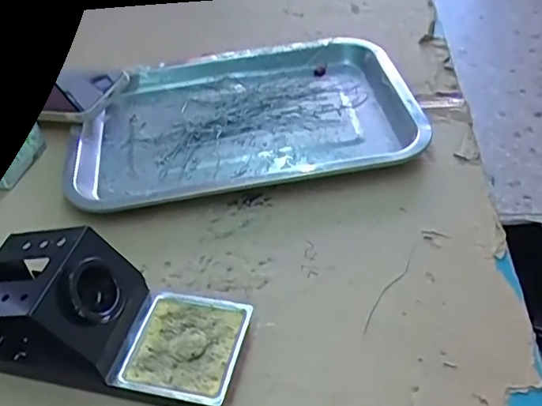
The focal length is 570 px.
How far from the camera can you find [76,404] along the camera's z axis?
344 mm

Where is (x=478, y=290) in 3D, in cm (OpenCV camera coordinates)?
(13.9, 5.9, 38.2)

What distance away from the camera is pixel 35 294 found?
31.7cm

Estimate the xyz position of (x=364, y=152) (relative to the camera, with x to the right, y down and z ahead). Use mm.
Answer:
(79, -43, 481)

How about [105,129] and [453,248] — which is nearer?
[453,248]

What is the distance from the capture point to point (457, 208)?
43.5cm

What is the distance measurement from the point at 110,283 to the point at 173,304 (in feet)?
0.155

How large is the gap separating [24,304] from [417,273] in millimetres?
250

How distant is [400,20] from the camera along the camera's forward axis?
2.004 ft

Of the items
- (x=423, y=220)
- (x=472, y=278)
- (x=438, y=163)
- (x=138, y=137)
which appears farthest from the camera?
(x=138, y=137)

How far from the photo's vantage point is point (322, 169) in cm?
47.0

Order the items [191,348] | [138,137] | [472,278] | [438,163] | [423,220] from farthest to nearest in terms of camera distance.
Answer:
1. [138,137]
2. [438,163]
3. [423,220]
4. [472,278]
5. [191,348]

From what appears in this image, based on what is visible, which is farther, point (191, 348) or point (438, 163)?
point (438, 163)

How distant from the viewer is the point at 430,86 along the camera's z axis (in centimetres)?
54.7

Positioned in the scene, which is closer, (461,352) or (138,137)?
(461,352)

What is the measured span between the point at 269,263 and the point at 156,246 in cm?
8.9

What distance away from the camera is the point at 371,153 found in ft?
1.566

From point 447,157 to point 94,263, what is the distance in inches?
11.73

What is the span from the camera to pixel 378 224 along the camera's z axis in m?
0.426

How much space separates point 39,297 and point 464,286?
26.7 cm

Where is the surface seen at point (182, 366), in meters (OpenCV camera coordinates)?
(-0.053, 0.097, 0.338)

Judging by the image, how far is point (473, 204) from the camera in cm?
43.4

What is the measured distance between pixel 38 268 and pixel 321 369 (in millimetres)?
180
